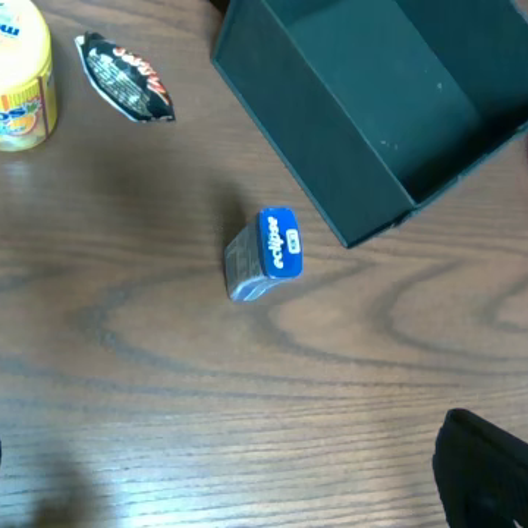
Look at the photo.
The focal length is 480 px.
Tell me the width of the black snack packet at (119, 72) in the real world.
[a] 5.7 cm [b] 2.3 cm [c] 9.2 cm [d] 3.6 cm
[d]
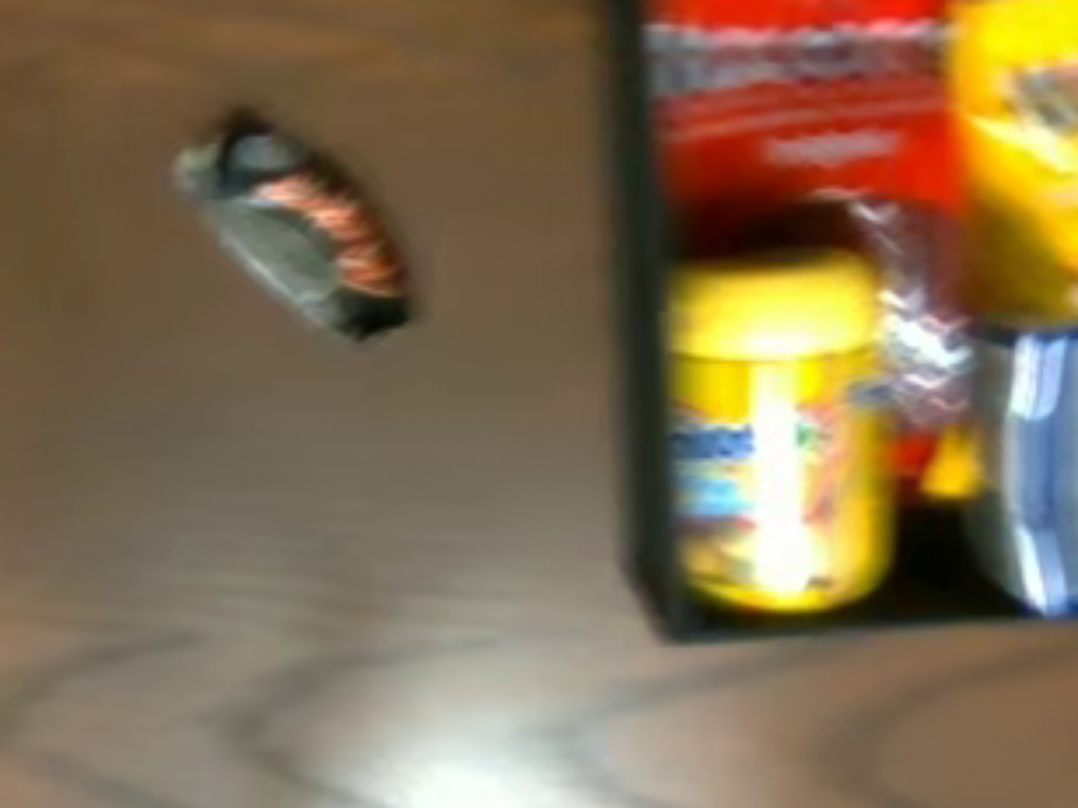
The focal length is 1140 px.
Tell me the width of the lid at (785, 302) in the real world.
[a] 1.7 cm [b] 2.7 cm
[b]
